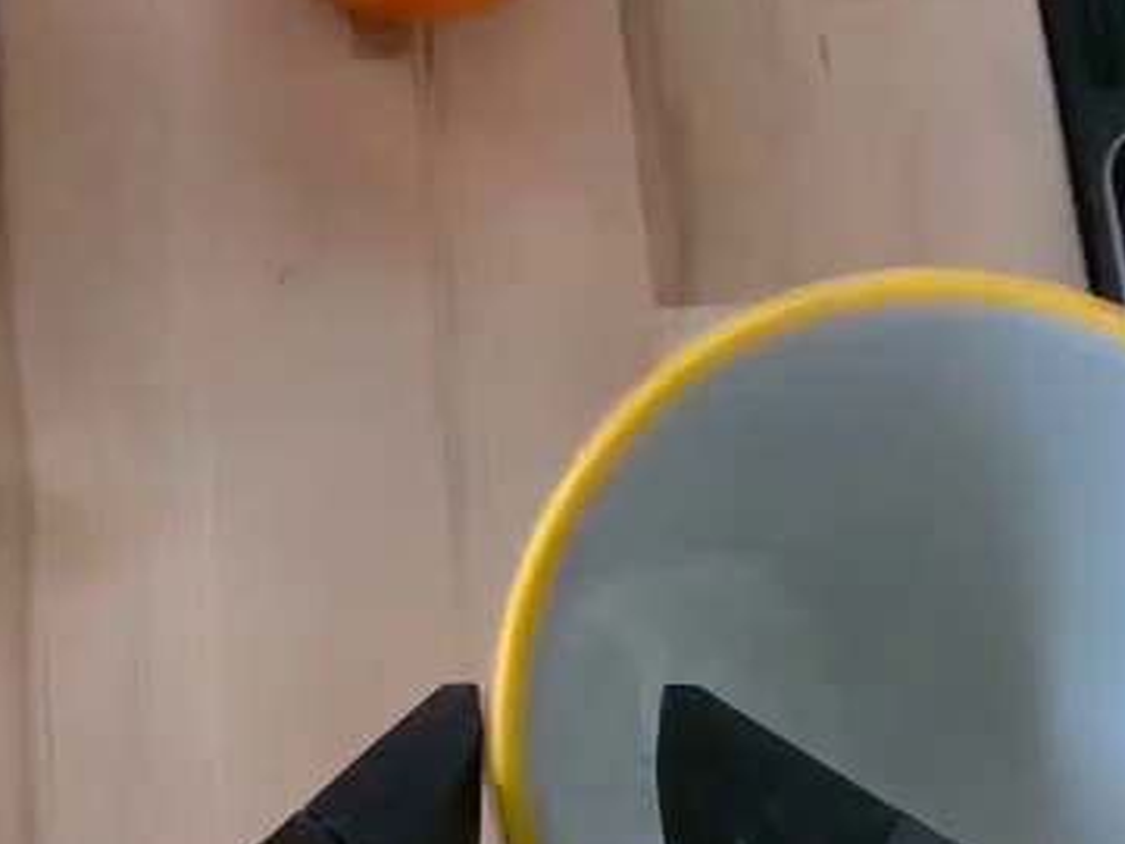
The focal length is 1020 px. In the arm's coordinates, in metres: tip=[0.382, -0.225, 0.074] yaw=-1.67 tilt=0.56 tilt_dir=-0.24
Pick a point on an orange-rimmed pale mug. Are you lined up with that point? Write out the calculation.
Orange-rimmed pale mug: at (945, 520)
Going straight down, the gripper lands at: (510, 745)
Error right in the image ≈ 0.045 m
Error up in the image ≈ 0.025 m
Image right, in the arm's axes = (cos(yaw), sin(yaw)) = (cos(-1.67), sin(-1.67)) = (-0.099, -0.995)
Image up, in the arm's axes = (-sin(yaw), cos(yaw)) = (0.995, -0.099)
Move = error right · image right + error up · image up = 0.045 · (-0.099, -0.995) + 0.025 · (0.995, -0.099) = (0.020, -0.047) m
Target = tip + move = (0.382, -0.225) + (0.020, -0.047) = (0.402, -0.272) m
Distance to move = √(0.020² + (-0.047)²) = 0.051 m
Lined up (within 0.02 m)? 0.051 ≥ 0.02, so no
